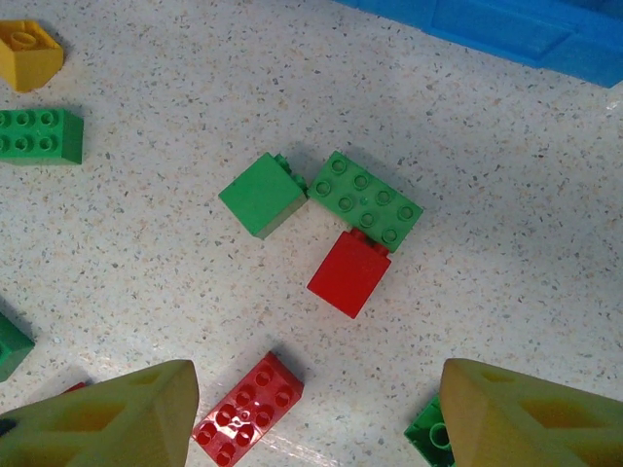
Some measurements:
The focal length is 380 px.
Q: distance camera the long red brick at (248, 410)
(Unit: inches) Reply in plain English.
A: In camera coordinates, the long red brick at (248, 410) has a depth of 8.7in.
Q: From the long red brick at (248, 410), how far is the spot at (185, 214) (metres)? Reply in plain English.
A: The direct distance between the long red brick at (248, 410) and the spot at (185, 214) works out to 0.128m.
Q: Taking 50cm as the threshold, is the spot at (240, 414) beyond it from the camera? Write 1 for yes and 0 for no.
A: 0
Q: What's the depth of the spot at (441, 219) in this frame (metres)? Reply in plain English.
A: The spot at (441, 219) lies at roughly 0.239m from the camera.
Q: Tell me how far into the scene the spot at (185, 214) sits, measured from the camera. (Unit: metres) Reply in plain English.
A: Measured from the camera, the spot at (185, 214) is 0.250m away.
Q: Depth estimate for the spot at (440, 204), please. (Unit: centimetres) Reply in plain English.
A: The camera is separated from the spot at (440, 204) by 24.0cm.
